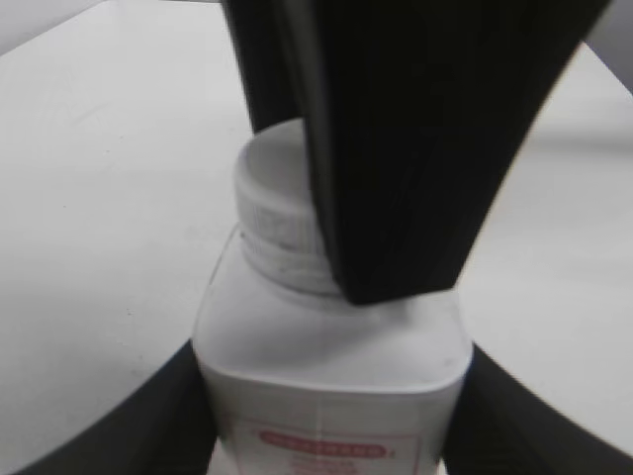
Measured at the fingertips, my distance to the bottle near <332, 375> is 33 mm.
